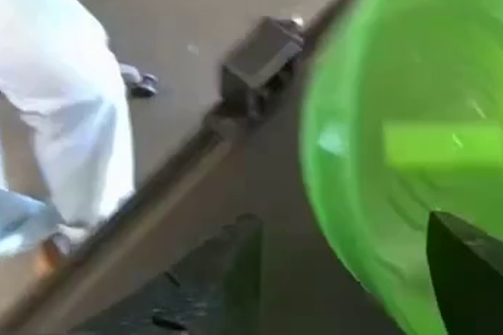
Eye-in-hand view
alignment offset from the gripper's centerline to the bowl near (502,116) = 58 mm right and 11 mm up.
